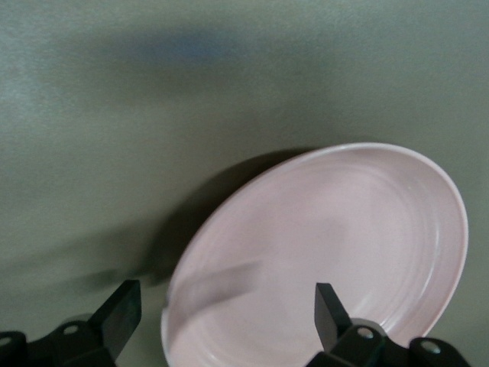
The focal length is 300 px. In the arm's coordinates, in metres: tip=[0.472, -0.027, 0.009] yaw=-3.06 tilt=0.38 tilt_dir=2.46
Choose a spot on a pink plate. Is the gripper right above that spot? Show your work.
Pink plate: at (328, 245)
Where the gripper would land: (223, 284)
Offset right in the picture ≈ 0.068 m
Offset up in the picture ≈ 0.015 m
Picture right, in the arm's axes = (cos(yaw), sin(yaw)) = (cos(-3.06), sin(-3.06)) = (-0.997, -0.082)
Picture up, in the arm's axes = (-sin(yaw), cos(yaw)) = (0.082, -0.997)
Move = offset right * picture right + offset up * picture up = 0.068 * (-0.997, -0.082) + 0.015 * (0.082, -0.997) = (-0.067, -0.021) m
Target = tip + move = (0.472, -0.027) + (-0.067, -0.021) = (0.405, -0.048) m
Distance to move = sqrt((-0.067)^2 + (-0.021)^2) = 0.070 m
Lined up (within 0.02 m)? 0.070 >= 0.02, so no
